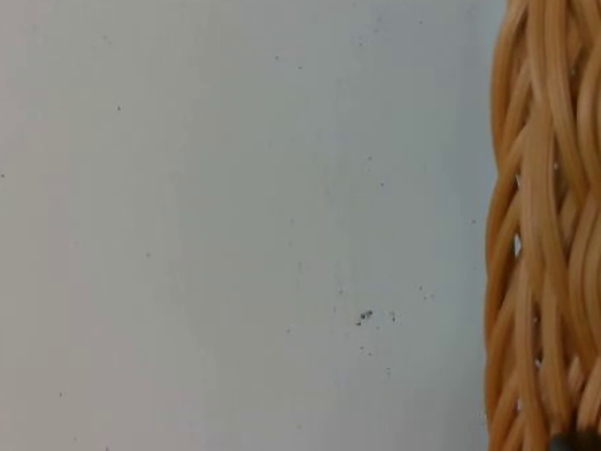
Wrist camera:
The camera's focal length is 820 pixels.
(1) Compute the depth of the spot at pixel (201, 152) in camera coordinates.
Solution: ~25.3 centimeters
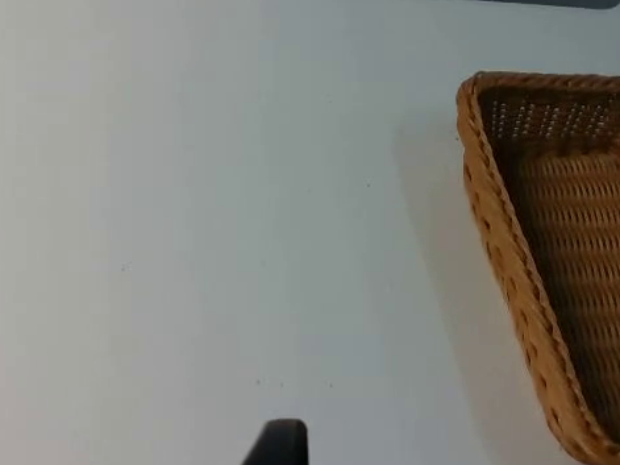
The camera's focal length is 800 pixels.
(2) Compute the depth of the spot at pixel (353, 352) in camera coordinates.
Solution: ~50.5 centimeters
